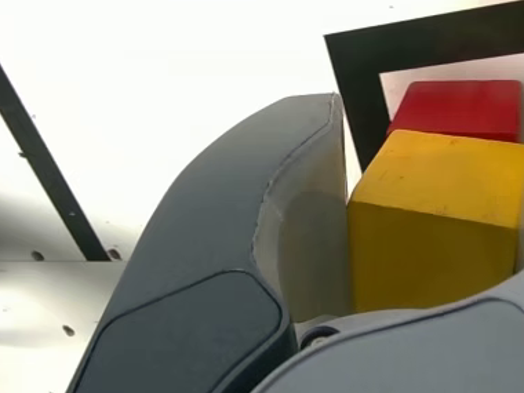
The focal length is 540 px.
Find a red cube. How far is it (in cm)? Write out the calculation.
Pixel: (458, 106)
Edge pixels: (398, 106), (520, 111)
Apparent size = sqrt((520 - 398)^2 + (111 - 106)^2) = 122 px
True size ≈ 4.0 cm
Depth = focal length * true size / apparent size = 540 * 4.0 / 122 = 17.7 cm
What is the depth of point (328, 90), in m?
0.21
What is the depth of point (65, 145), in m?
0.28
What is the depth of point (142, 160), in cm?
26.5
